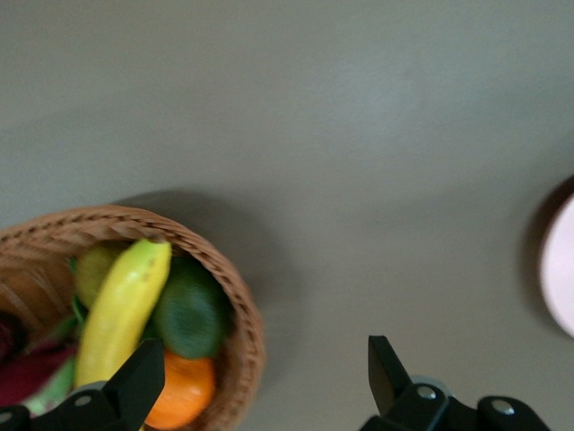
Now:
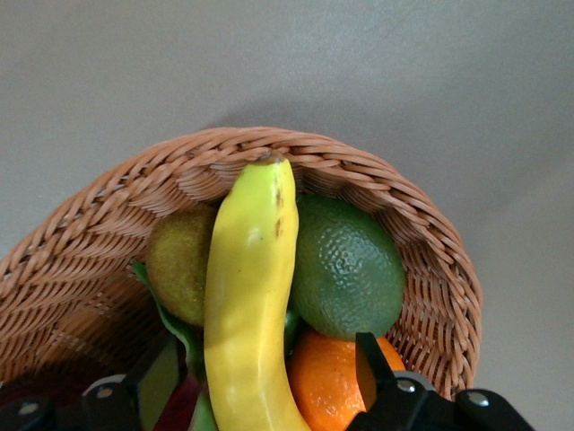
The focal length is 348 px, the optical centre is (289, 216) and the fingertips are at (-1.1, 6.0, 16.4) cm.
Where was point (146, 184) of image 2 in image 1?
[91, 225]
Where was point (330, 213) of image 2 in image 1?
[190, 277]
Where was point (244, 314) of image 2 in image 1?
[112, 316]
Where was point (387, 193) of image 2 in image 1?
[222, 278]
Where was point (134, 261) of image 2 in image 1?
[73, 258]
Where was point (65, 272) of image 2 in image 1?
[25, 252]
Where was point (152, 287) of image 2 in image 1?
[74, 281]
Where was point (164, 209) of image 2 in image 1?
[101, 237]
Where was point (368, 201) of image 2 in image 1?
[214, 277]
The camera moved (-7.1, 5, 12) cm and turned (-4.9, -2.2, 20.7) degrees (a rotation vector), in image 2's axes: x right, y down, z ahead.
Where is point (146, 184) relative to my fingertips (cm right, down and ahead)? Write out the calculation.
Same point in image 1: (91, 225)
Lens distortion: small
Corrected for the turn = (91, 225) rotated by (4.9, 2.2, -20.7) degrees = (120, 261)
Parallax in y = 261 - 184 = 77 px
Pixels from centre = 261 - 216 = 45 px
Depth = (focal length × move down - pixels from centre × move ahead) / parallax = (348 × 5 - 45 × 12) / 77 = (1740 - 540) / 77 = 1200 / 77 = 15.6 cm
Right of the camera = (x - centre x) × depth / focal length = (146 - 289) × 15.6 / 348 = -6.4 cm
Down from the camera = (y - centre y) × depth / focal length = (184 - 216) × 15.6 / 348 = -1.4 cm
Offset = (right, down, depth) - fingertips = (-6.4, -1.4, 15.6) - (-1.1, 6.0, 16.4) = (-5.3, -7.4, -0.8) cm
Between the fingers? no
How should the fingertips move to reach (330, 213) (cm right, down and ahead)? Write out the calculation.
Same point in image 1: (190, 277)
Lens distortion: small
Corrected for the turn = (190, 277) rotated by (4.9, 2.2, -20.7) degrees = (227, 275)
Parallax in x = 227 - 330 = -103 px
Pixels from centre = 227 - 289 = -62 px
Depth = (focal length × move right - pixels from centre × move ahead) / parallax = (348 × (-7.1) - (-62) × 12) / (-103) = (-2470.8 - (-744)) / (-103) = -1726.8 / (-103) = 16.8 cm
Right of the camera = (x - centre x) × depth / focal length = (330 - 289) × 16.8 / 348 = 2.0 cm
Down from the camera = (y - centre y) × depth / focal length = (213 - 216) × 16.8 / 348 = -0.1 cm
Offset = (right, down, depth) - fingertips = (2.0, -0.1, 16.8) - (-1.1, 6.0, 16.4) = (3.1, -6.1, 0.4) cm
Between the fingers? no
